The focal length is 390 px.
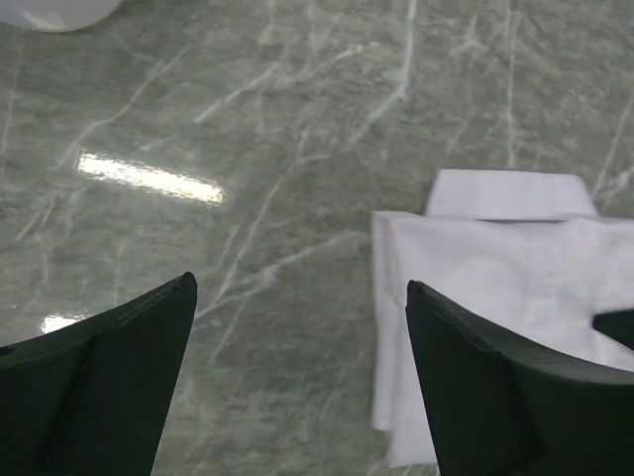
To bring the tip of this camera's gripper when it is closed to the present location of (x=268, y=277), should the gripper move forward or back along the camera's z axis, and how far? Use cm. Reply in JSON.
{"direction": "forward", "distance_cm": 16.3}

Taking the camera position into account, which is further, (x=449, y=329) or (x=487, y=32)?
(x=487, y=32)

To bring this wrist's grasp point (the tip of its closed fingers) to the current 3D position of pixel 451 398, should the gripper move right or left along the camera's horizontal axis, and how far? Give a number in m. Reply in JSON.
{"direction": "right", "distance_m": 0.042}

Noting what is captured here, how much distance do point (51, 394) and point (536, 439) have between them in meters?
0.09

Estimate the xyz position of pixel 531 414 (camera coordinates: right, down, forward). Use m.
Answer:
(0.036, 0.029, 0.064)

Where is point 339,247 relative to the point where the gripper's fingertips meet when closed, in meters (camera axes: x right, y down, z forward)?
(0.026, -0.012, 0.177)

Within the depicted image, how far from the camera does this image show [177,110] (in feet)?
0.96

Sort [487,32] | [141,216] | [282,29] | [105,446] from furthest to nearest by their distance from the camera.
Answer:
[487,32] → [282,29] → [141,216] → [105,446]

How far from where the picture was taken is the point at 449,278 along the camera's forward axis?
32.1 centimetres

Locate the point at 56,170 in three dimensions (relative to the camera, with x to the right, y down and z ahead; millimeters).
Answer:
(-184, -50, 273)

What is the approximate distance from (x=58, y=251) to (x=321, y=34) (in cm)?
26.3

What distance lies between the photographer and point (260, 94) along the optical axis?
0.31 metres

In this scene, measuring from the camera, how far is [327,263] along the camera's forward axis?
1.063 ft

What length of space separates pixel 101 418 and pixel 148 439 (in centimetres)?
2.9

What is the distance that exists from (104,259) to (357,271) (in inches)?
7.73

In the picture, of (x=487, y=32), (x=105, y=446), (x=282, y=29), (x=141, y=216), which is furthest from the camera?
(x=487, y=32)

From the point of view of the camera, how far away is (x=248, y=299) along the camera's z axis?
1.011 ft

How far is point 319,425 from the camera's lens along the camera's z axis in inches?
12.78

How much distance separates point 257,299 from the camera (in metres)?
0.31

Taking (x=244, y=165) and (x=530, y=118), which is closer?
(x=244, y=165)

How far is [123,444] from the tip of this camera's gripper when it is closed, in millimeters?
76

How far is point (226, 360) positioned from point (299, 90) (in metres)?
0.22

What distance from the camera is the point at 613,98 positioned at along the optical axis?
1.304ft

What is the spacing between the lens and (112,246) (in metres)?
0.28

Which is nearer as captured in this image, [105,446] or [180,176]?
[105,446]

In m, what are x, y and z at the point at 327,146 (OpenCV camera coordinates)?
(0.010, -0.078, 0.322)

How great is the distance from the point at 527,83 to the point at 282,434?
391mm
